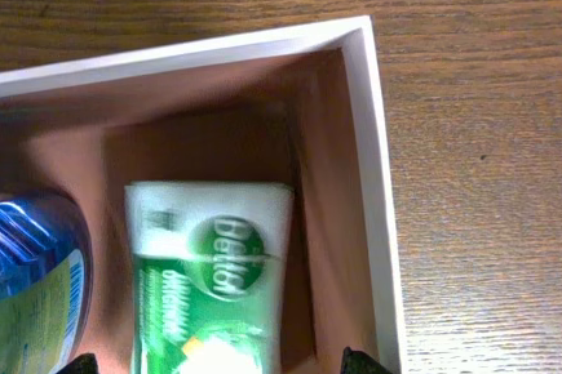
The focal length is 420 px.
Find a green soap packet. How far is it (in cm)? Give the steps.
Location: (208, 227)
Endpoints: (136, 308), (279, 308)
Apparent size = 279 - 136 = 143 px
Actual size: about 5.1 cm
Distance = focal length * actual size / apparent size = 420 * 5.1 / 143 = 15.0 cm
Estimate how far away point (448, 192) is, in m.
0.174
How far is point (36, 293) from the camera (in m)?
0.116
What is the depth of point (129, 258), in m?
0.176
